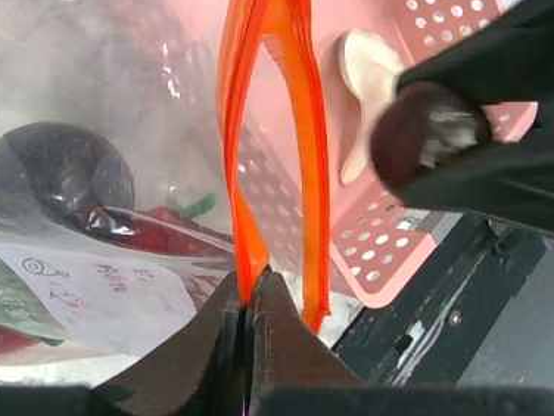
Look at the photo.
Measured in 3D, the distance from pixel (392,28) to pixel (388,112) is 22.2 centimetres.
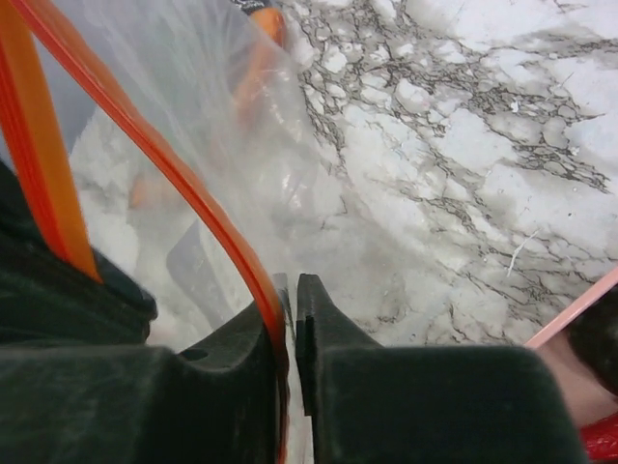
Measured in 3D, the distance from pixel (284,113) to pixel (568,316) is 30.3 centimetres.
